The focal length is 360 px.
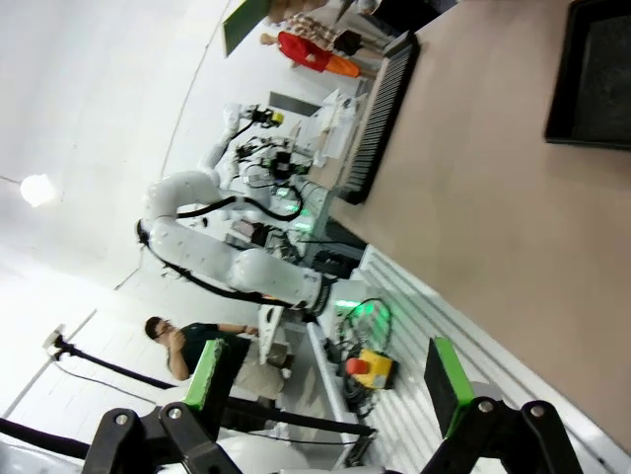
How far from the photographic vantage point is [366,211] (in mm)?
841

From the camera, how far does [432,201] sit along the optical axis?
554 millimetres

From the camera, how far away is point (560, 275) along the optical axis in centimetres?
27.4

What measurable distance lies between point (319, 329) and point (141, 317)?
3480mm

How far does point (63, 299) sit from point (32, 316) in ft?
1.938

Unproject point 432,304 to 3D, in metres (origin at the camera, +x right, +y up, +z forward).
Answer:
(0.247, -0.128, 0.726)

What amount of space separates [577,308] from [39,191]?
3875mm

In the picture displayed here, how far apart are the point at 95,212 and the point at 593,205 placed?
19.045ft

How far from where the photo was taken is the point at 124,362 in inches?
119.68

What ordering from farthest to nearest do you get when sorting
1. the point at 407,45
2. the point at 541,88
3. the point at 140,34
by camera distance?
the point at 140,34 → the point at 407,45 → the point at 541,88

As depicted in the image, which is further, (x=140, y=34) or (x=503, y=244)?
(x=140, y=34)

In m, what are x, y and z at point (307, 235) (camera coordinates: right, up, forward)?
(-0.058, 0.053, 2.097)

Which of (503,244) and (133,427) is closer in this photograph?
(133,427)

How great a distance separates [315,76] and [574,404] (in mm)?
5182

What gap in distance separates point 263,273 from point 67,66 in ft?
17.682

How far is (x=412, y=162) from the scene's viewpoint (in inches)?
26.21

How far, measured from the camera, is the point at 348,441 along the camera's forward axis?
0.736m

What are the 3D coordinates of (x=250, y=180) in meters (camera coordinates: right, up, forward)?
(-0.221, 0.215, 1.164)

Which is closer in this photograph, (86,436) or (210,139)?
(86,436)

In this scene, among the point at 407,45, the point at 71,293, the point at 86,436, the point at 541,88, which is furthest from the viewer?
the point at 71,293

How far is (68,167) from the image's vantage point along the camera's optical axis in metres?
4.412

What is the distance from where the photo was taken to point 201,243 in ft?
3.087

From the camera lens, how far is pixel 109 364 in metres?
0.552
